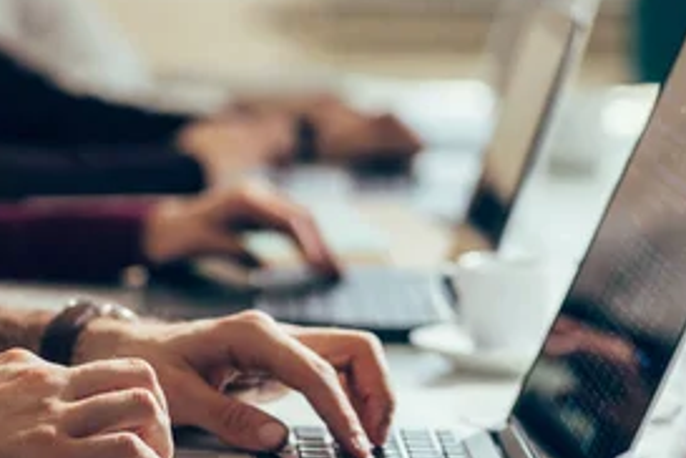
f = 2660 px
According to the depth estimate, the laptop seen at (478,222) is 1.98 m from the camera.
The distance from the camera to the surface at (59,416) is 1.25 m.
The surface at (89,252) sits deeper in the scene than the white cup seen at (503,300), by 0.29 m.
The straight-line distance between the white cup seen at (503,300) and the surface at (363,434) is 0.27 m.
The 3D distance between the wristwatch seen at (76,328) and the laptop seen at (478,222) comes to 0.61 m.
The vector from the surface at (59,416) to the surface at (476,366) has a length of 0.40 m.
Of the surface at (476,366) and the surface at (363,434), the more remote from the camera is the surface at (476,366).
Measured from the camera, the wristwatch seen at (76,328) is 1.46 m away.
